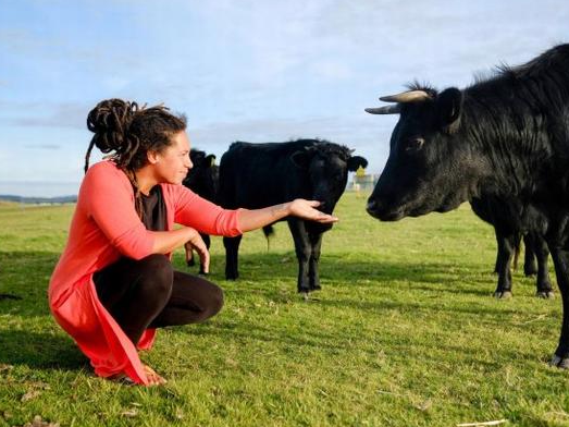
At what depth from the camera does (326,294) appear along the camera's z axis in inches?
318

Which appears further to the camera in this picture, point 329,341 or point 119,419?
point 329,341

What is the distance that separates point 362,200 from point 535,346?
32692 millimetres

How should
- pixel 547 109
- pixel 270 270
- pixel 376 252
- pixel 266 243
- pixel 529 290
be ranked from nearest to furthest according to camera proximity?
pixel 547 109
pixel 529 290
pixel 270 270
pixel 376 252
pixel 266 243

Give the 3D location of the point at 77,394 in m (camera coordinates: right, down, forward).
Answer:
(-1.35, 1.19, 3.85)

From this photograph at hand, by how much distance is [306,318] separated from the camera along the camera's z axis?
6.52 metres

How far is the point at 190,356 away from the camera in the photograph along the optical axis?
4933 mm

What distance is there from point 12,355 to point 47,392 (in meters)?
1.19

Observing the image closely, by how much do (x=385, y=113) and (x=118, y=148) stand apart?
2.37 m

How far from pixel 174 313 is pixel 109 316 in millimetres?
712

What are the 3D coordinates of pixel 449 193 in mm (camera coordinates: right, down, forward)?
(1371, -167, 4943)

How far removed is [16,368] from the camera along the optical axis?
174 inches

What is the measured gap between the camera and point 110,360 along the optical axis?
417cm

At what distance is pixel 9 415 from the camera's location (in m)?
3.47

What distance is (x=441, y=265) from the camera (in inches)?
428

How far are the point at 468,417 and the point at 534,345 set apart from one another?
6.68 feet

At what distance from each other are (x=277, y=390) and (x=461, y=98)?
2.65 m

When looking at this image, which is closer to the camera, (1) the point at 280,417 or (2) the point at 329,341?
(1) the point at 280,417

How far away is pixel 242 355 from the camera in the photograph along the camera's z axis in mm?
4972

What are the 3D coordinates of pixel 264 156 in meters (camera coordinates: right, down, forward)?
(-0.35, -1.01, 10.48)

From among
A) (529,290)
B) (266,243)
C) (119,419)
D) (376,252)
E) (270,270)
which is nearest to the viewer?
(119,419)

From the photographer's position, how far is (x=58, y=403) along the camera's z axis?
12.0ft

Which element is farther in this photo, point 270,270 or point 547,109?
point 270,270
